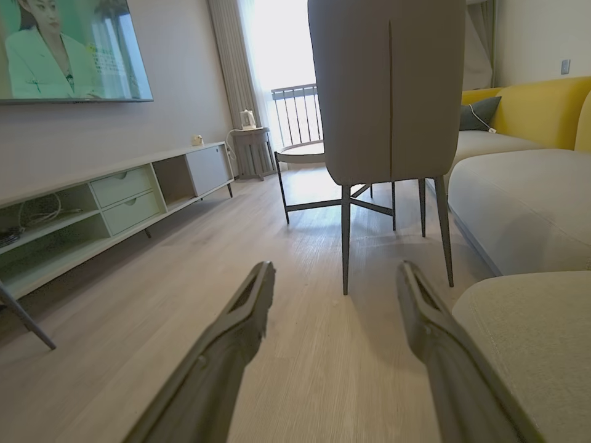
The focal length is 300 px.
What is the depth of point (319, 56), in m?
0.821
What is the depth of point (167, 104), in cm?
272.9
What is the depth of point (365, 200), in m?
2.122
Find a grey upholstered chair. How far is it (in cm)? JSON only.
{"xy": [386, 92], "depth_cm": 83.0}
